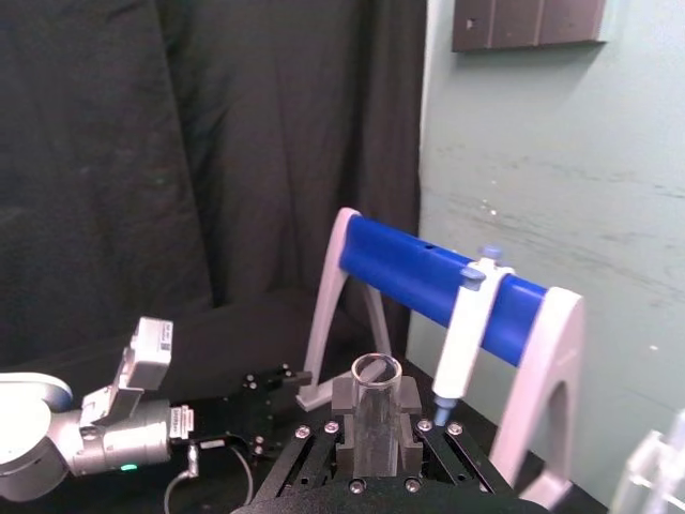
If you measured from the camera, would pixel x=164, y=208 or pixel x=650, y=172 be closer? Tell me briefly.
Pixel x=650, y=172 is closest.
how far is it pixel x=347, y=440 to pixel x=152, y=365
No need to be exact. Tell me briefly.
About 222 mm, straight-line.
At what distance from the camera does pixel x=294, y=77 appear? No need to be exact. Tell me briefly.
I'd say 773 mm.
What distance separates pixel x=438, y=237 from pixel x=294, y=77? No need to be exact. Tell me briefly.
Looks like 479 mm.
